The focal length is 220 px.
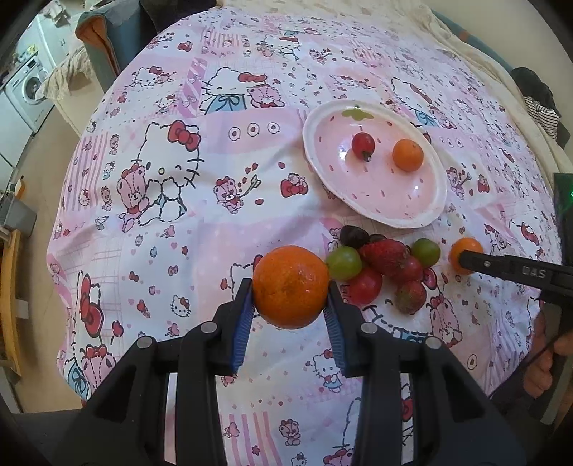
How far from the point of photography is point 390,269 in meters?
0.170

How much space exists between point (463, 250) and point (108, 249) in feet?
1.136

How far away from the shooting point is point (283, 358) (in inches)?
6.15

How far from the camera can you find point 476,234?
212 millimetres

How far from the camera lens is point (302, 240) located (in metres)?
0.200

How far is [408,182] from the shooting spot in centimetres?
25.4

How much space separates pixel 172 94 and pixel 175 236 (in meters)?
0.203

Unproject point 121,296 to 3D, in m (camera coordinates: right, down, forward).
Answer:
(-0.136, 0.055, 0.137)

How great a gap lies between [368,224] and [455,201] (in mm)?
149

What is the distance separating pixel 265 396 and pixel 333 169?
0.770ft

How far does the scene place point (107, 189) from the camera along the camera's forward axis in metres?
0.181

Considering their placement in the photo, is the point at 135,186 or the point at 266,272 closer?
the point at 266,272

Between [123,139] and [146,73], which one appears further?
[146,73]

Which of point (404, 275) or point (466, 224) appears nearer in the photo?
point (404, 275)

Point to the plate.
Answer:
[372,212]

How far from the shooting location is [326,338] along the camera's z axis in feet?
0.550

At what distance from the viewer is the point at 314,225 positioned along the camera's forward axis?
8.22 inches

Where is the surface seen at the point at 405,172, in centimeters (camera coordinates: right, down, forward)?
(15.8, -7.6, 25.9)
